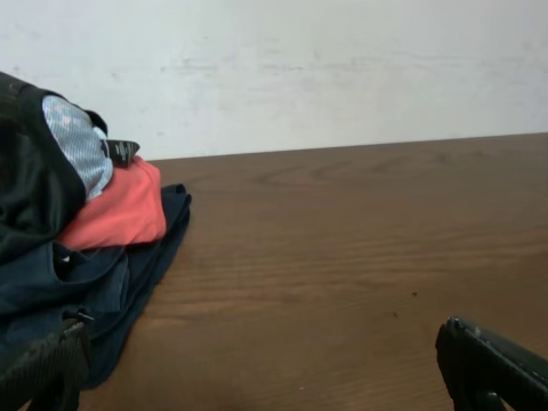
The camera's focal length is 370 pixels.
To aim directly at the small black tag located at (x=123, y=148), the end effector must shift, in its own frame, down.
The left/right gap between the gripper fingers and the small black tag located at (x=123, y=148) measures 13.6 centimetres to the left.
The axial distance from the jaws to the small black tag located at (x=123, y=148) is 27.1 centimetres.
